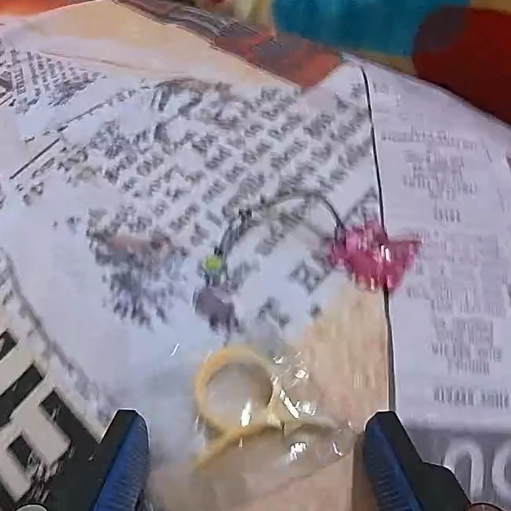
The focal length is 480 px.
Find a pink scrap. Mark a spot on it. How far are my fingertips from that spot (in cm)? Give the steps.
Where the fingertips would meet: pixel (254, 438), depth ≈ 12.9 cm
Pink scrap: pixel (374, 258), depth ≈ 15.0 cm
Forward = object depth − fingertip depth = 15.0 − 12.9 = 2.1 cm
Right of the fingertips ≈ 3.9 cm
Down from the fingertips ≈ -5.2 cm
Straight-line distance = √(forward² + right² + down²) = √(2.1² + 3.9² + (-5.2)²) = 6.8 cm
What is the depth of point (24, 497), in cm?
12.5
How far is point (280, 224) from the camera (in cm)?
16.1
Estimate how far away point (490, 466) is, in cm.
11.4
